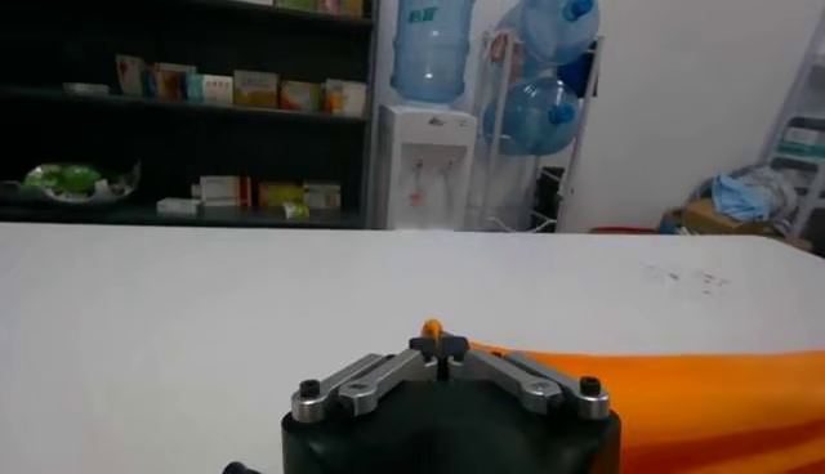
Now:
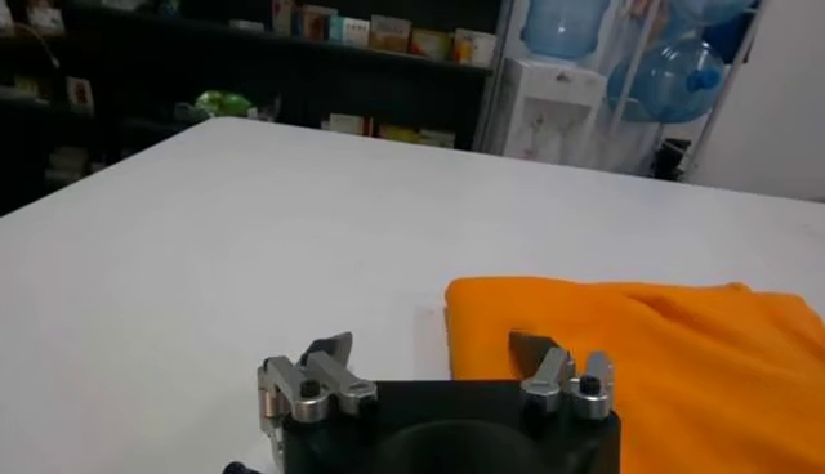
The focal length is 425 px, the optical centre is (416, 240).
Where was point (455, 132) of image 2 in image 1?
[340, 181]
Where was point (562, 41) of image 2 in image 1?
[431, 86]
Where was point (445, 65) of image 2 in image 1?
[319, 117]
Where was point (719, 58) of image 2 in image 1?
[573, 93]
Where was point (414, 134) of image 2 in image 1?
[297, 189]
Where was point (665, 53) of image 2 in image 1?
[527, 91]
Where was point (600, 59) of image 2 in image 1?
[472, 100]
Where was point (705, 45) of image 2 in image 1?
[560, 83]
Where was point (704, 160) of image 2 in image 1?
[578, 185]
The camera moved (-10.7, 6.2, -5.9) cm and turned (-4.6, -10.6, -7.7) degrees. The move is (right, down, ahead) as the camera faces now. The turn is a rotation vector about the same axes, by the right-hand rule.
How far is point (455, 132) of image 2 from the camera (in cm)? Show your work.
Match in image 1: (340, 181)
Lens distortion: small
Without the rotation = (340, 181) rotated by (4.6, 10.6, 7.7) degrees = (430, 142)
Shift in x = 430 - 455 = -25 px
Pixels from centre = 430 - 416 = 14 px
Depth = (focal length * move right - pixels from centre * move ahead) / shift = (425 * (-10.7) - 14 * (-5.9)) / (-25) = (-4547.5 - (-82.6)) / (-25) = -4464.9 / (-25) = 178.6 cm
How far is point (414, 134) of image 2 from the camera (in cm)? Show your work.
Match in image 1: (297, 189)
Lens distortion: small
Without the rotation = (297, 189) rotated by (4.6, 10.6, 7.7) degrees = (387, 146)
Shift in x = 387 - 414 = -27 px
Pixels from centre = 387 - 416 = -29 px
Depth = (focal length * move right - pixels from centre * move ahead) / shift = (425 * (-10.7) - (-29) * (-5.9)) / (-27) = (-4547.5 - 171.1) / (-27) = -4718.6 / (-27) = 174.8 cm
